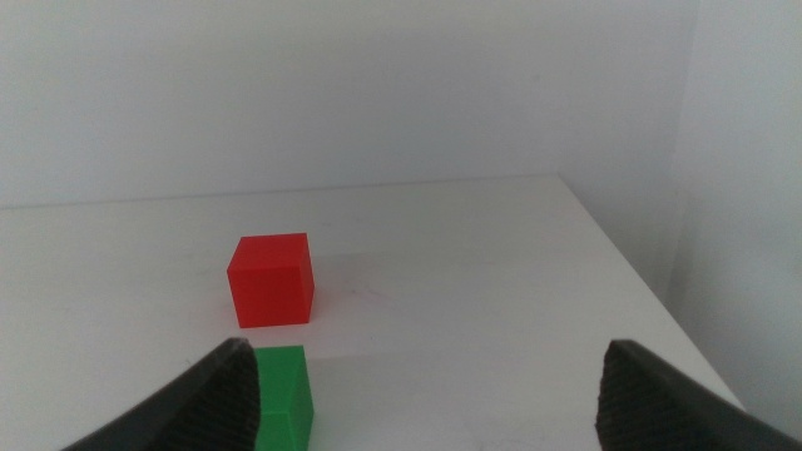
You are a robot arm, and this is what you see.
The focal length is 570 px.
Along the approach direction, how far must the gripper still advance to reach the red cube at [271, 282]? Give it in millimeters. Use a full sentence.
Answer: The gripper's remaining advance to be level with the red cube at [271, 282] is 267 millimeters.
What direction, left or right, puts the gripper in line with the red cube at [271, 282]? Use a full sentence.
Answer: In this image, the red cube at [271, 282] sits on the gripper's left.
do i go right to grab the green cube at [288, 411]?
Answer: no
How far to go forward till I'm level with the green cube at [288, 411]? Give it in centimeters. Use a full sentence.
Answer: Along where the gripper points, the separation between its tips and the green cube at [288, 411] is 13.1 centimeters.
